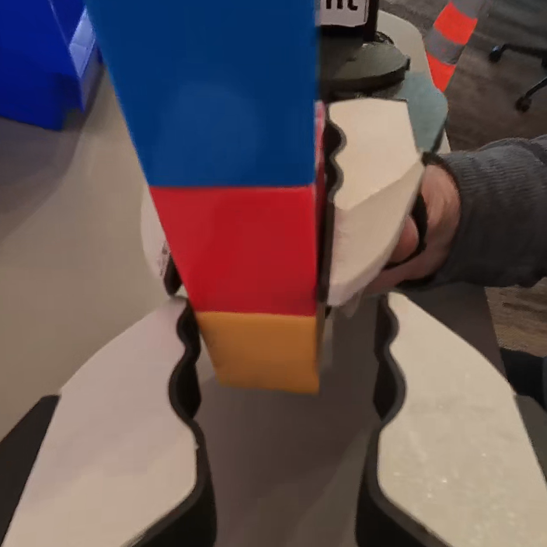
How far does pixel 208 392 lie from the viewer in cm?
27.1

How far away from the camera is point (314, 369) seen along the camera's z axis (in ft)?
0.42

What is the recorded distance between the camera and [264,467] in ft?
0.83

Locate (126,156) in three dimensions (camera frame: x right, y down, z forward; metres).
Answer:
(-0.109, -0.083, 0.371)

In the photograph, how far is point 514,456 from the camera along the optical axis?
7.3 cm

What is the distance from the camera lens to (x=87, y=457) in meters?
0.07

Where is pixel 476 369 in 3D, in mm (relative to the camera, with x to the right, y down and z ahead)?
(42, 20, 94)

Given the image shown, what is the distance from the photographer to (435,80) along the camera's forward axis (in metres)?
1.45

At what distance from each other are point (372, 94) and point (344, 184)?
0.242ft

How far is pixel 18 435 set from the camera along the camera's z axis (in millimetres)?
80

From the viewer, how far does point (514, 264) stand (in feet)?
1.00

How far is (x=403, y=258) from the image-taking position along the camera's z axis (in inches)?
8.14

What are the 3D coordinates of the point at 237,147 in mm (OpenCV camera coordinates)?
(-6, -20, 83)
